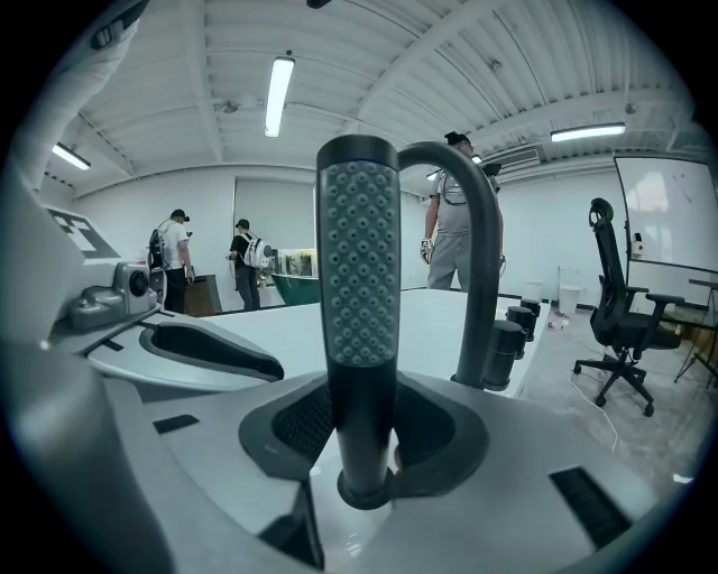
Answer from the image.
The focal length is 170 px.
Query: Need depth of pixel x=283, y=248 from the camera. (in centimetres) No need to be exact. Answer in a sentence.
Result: The camera sees pixel x=283, y=248 at a depth of 304 cm.
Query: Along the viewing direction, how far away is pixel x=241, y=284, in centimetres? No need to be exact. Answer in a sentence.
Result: Pixel x=241, y=284 has a depth from the camera of 217 cm.
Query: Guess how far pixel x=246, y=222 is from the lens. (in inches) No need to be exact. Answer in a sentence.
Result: Relative to the camera, pixel x=246, y=222 sits at a depth of 85 in.
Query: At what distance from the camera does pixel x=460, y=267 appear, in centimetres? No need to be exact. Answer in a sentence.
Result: The depth of pixel x=460, y=267 is 106 cm.
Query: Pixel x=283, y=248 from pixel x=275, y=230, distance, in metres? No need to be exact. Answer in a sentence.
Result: The Euclidean distance from pixel x=283, y=248 to pixel x=275, y=230 measures 0.37 m.
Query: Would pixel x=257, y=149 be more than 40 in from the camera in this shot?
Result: yes
